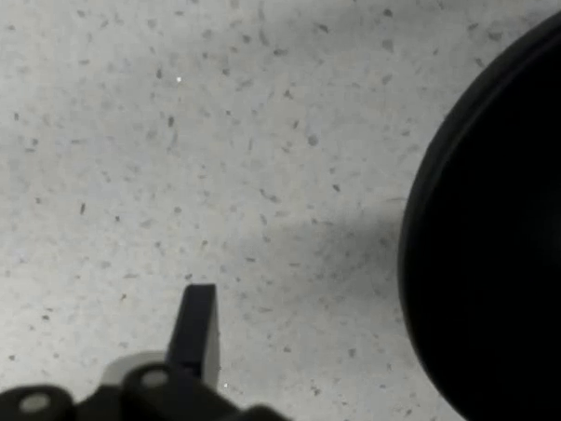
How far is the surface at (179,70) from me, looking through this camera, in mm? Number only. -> 190
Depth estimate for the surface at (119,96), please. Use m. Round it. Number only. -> 0.19
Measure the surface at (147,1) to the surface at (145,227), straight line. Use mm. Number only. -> 68
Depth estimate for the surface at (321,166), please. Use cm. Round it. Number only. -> 20
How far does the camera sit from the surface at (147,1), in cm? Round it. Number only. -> 18
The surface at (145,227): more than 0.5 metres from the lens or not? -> No
